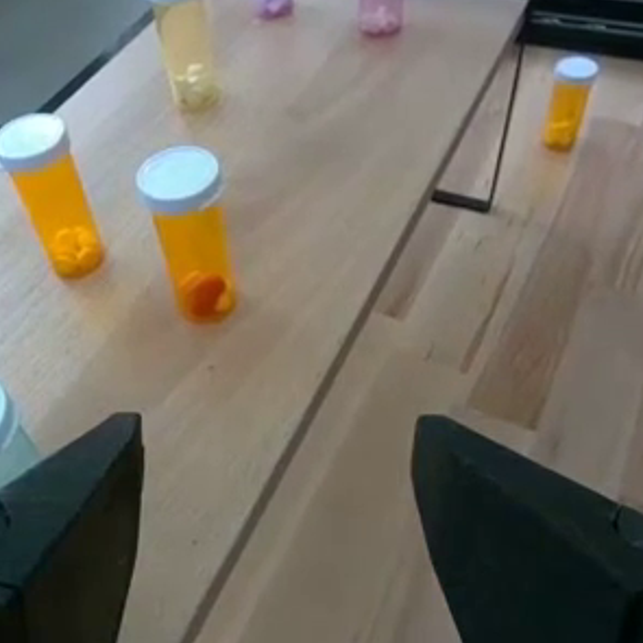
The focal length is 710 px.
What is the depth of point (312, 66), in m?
0.357
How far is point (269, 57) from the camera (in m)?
0.369
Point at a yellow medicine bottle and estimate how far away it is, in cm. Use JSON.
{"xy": [574, 77], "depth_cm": 46.6}
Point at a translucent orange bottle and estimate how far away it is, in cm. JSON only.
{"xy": [31, 147], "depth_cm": 24.1}
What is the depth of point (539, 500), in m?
0.076
